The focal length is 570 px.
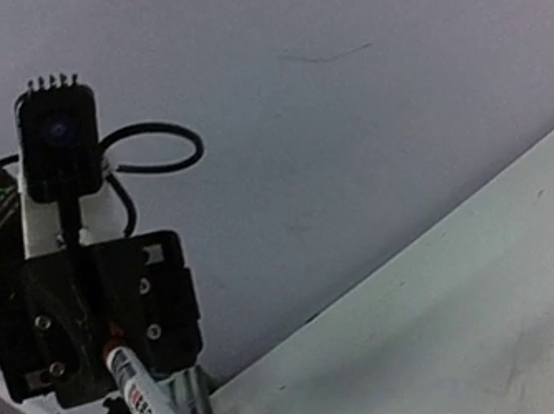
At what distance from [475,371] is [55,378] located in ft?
1.402

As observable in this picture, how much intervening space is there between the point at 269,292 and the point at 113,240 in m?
0.524

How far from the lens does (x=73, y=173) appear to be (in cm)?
24.4

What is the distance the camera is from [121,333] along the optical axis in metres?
0.194

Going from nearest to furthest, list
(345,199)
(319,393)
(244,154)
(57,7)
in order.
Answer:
(57,7)
(319,393)
(244,154)
(345,199)

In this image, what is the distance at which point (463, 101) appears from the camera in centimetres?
73.4

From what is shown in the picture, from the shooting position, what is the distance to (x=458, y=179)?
77.1 cm

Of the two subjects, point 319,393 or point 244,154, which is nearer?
point 319,393

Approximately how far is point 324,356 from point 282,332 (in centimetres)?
11.3

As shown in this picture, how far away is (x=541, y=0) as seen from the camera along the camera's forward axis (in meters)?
0.710

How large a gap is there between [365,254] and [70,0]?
496mm

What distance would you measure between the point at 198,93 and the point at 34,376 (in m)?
0.458

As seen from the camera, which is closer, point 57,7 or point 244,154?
point 57,7

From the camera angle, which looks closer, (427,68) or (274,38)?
(274,38)

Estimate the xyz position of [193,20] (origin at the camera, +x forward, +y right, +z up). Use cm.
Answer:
(62.1, -9.8, 21.0)

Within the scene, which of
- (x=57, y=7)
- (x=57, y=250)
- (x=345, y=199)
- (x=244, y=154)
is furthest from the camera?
(x=345, y=199)

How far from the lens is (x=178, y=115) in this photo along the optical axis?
0.654 metres

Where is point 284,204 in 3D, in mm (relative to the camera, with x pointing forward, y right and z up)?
(720, 9, 3)

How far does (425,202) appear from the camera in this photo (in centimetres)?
76.9

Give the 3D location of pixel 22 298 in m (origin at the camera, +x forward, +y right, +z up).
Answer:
(0.237, -0.115, -0.040)

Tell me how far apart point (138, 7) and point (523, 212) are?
519 mm

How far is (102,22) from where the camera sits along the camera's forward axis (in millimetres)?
598

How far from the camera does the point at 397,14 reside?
673mm
